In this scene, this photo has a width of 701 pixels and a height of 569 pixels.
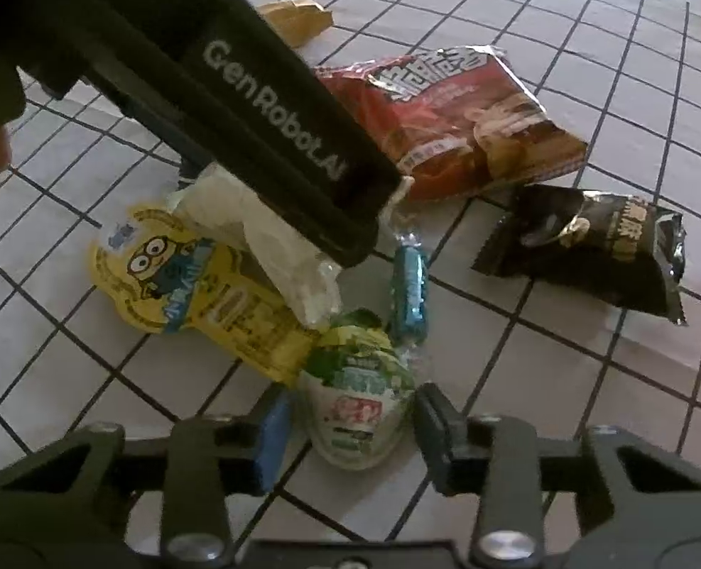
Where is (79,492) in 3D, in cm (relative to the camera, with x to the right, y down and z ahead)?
(-3.9, 3.0, 6.5)

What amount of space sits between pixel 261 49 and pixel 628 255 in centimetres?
13.7

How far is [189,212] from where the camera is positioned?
18.6 centimetres

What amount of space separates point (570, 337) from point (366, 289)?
0.078 m

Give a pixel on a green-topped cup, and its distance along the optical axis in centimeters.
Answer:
(359, 399), 15.7 centimeters

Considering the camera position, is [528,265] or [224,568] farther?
[528,265]

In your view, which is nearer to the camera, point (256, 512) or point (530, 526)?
point (530, 526)

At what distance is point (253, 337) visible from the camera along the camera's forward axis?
17.8cm

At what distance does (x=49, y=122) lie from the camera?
0.910 ft

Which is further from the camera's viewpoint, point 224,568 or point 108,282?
point 108,282

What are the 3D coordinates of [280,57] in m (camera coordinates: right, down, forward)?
(-0.011, -0.035, 0.076)

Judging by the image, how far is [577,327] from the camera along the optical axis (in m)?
0.183

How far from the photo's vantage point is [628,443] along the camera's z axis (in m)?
0.078

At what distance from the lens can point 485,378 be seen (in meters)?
0.176

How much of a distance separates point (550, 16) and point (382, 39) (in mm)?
119

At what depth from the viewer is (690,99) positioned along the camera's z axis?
25.4cm

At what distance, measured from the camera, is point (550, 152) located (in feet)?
0.659

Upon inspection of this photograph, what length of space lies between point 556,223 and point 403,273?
0.058 metres
